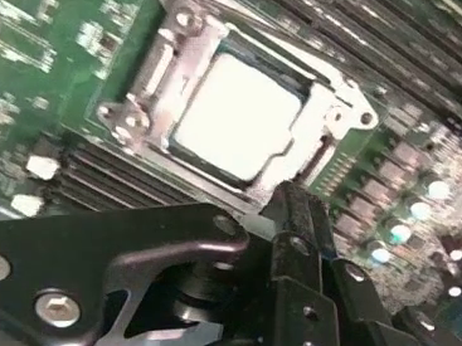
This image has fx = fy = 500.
Grasp planning: width of the cpu in cm? Return JSON. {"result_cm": 4.4}
Let me know the depth of the metal socket bracket. Report lengths in cm. Return JSON. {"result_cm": 19.9}
